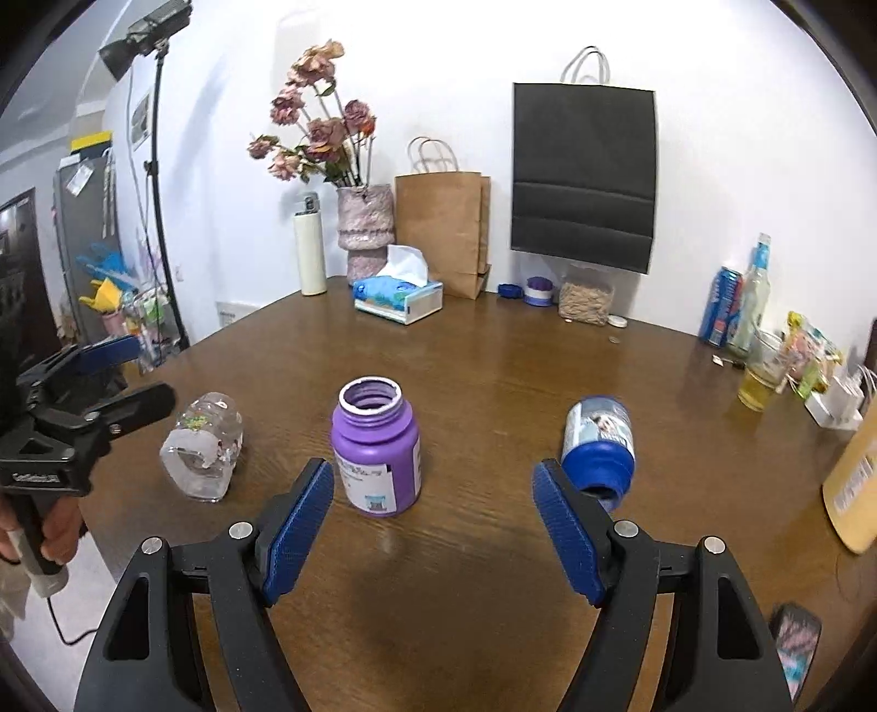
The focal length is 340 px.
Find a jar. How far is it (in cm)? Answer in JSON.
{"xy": [376, 434], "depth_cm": 20.9}
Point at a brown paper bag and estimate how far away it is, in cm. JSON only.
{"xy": [443, 211], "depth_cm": 64.4}
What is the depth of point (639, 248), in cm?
44.5
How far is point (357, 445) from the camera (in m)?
0.212
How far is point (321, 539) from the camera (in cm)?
22.7
